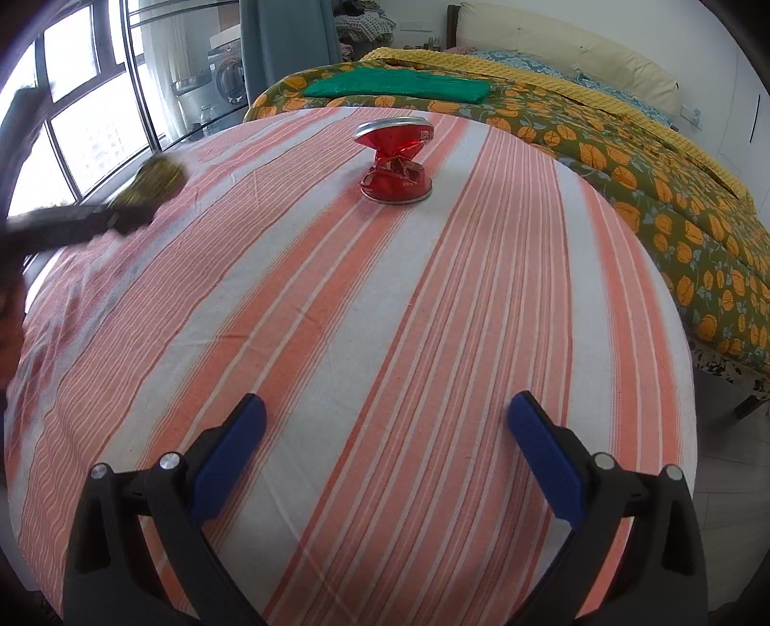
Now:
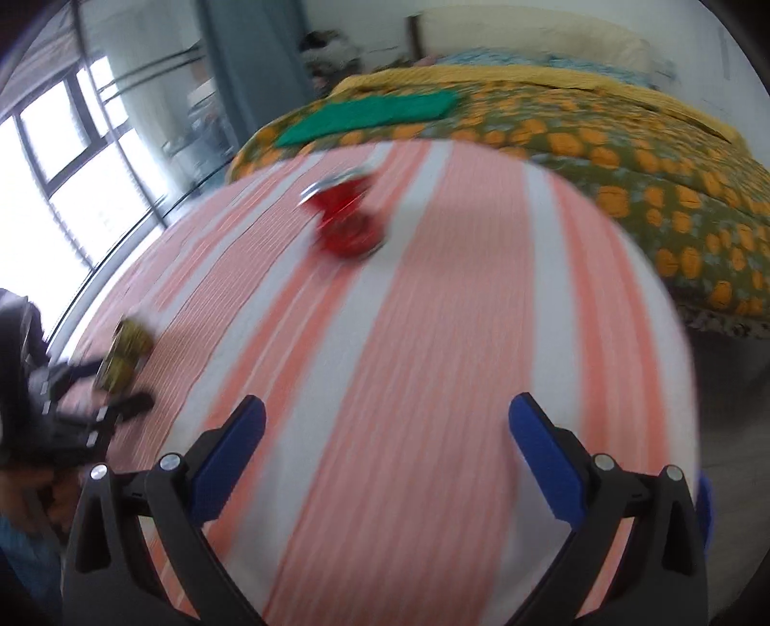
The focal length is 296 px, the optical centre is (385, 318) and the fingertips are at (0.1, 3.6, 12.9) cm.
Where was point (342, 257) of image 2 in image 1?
[384, 200]
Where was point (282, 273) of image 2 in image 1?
[317, 201]
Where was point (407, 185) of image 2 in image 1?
[447, 152]
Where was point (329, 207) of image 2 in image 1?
[385, 147]
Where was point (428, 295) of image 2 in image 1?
[473, 251]
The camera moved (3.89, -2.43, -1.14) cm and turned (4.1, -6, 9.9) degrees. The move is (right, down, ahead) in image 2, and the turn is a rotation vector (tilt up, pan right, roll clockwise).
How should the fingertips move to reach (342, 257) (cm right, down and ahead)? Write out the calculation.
Match in image 1: (384, 200)
Lens distortion: small
With the camera's turn undone = (384, 200) rotated by (-4.1, 6, -9.9) degrees = (397, 223)
Disparity in x = 397 − 342 = 55 px
Pixels from centre = 397 − 385 = 12 px
Depth = (focal length × move right − pixels from centre × move ahead) ÷ disparity = (296 × 3.89 − 12 × (-1.14)) ÷ 55 = (1151.44 − (-13.68)) ÷ 55 = 1165.12 ÷ 55 = 21.2 cm
Right of the camera ≈ -3.2 cm
Down from the camera ≈ -4.5 cm
From the fingertips = (right, down, depth) − fingertips = (-3.2, -4.5, 21.2) − (0.1, 3.6, 12.9) = (-3.3, -8.1, 8.3) cm
Between the fingers? no
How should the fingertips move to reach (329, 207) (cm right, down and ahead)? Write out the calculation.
Match in image 1: (385, 147)
Lens distortion: large, but it has little effect on this depth
With the camera's turn undone = (385, 147) rotated by (-4.1, 6, -9.9) degrees = (389, 174)
Disparity in x = 389 − 329 = 60 px
Pixels from centre = 389 − 385 = 4 px
Depth = (focal length × move right − pixels from centre × move ahead) ÷ disparity = (296 × 3.89 − 4 × (-1.14)) ÷ 60 = (1151.44 − (-4.56)) ÷ 60 = 1156 ÷ 60 = 19.3 cm
Right of the camera ≈ -3.9 cm
Down from the camera ≈ -7.7 cm
From the fingertips = (right, down, depth) − fingertips = (-3.9, -7.7, 19.3) − (0.1, 3.6, 12.9) = (-4.0, -11.3, 6.4) cm
Between the fingers? no
